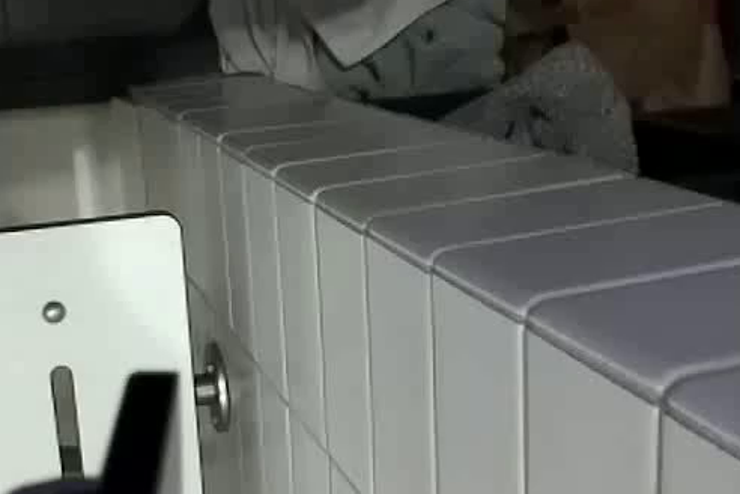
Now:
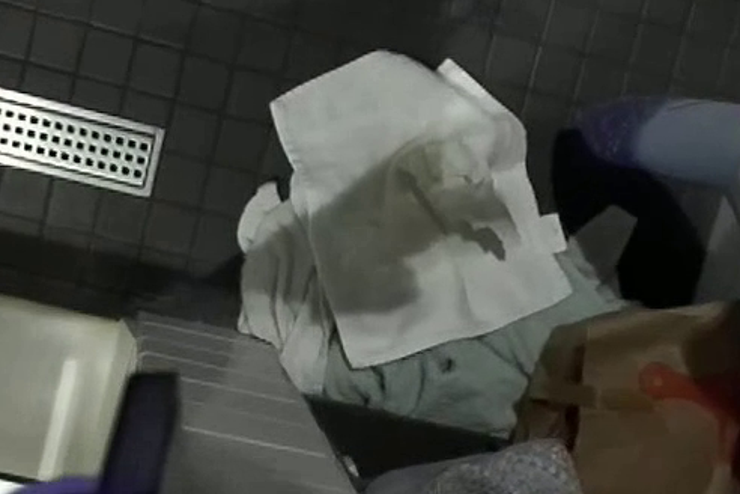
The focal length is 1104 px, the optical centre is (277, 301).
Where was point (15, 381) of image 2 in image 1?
[36, 186]
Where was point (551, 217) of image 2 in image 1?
out of view
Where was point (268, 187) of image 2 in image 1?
out of view
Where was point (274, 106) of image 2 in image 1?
out of view
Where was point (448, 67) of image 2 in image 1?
out of view
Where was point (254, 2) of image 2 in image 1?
out of view
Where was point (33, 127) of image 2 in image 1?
out of view
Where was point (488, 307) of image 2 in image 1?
out of view
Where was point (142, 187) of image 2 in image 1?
out of view
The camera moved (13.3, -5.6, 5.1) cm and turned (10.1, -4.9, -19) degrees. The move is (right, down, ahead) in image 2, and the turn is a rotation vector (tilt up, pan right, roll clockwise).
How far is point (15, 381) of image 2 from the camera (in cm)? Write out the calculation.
Match in image 1: (36, 186)
Lens distortion: small
Without the rotation = (36, 186) rotated by (-10.1, 4.9, 19) degrees = (151, 323)
Parallax in x = 151 − 15 = 136 px
Pixels from centre = 151 − 277 = -126 px
Depth = (focal length × move right − pixels from centre × move ahead) ÷ parallax = (1104 × 13.3 − (-126) × 5.1) ÷ 136 = (14683.2 − (-642.6)) ÷ 136 = 15325.8 ÷ 136 = 112.7 cm
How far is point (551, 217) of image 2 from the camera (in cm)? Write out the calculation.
Match in image 1: out of view, so can't triangulate
Estimated depth ≈ 117.6 cm
